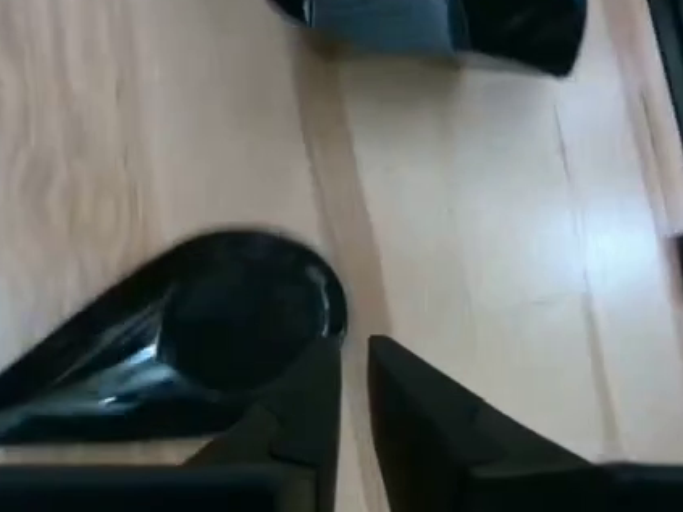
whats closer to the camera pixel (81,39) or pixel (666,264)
Pixel (81,39)
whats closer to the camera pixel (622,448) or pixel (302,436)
Pixel (302,436)
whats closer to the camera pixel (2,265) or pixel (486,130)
Pixel (2,265)
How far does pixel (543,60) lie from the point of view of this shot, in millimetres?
141 mm
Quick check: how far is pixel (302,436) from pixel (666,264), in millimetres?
171 mm
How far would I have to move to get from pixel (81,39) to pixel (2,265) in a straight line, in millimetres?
64 mm
